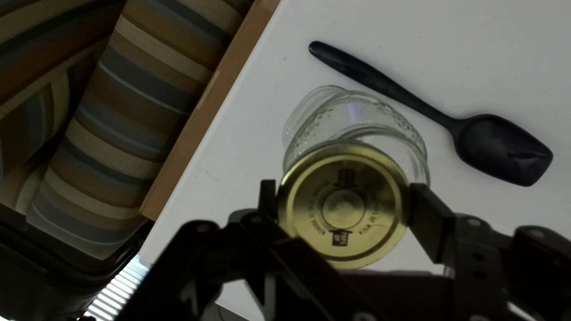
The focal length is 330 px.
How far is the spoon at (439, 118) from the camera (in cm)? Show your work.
True size ~ 24.6 cm
Opposite edges: (312, 55), (545, 171)
Size in pixels = sqrt((545 - 312)**2 + (171 - 55)**2) = 260 px
Distance = focal length * true size / size in pixels = 330 * 24.6 / 260 = 31.2 cm
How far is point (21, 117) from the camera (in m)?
0.34
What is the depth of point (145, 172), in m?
0.41
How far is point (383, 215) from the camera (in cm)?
15.4
